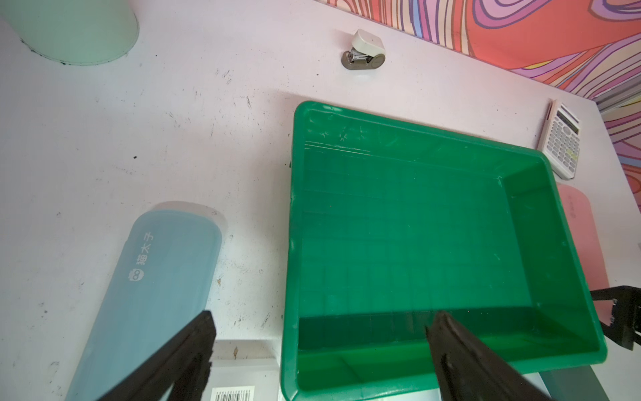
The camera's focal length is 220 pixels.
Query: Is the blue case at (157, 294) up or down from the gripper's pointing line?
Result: Down
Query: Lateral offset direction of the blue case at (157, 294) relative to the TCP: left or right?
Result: Left
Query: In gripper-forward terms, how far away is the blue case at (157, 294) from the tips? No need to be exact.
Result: 0.07 meters
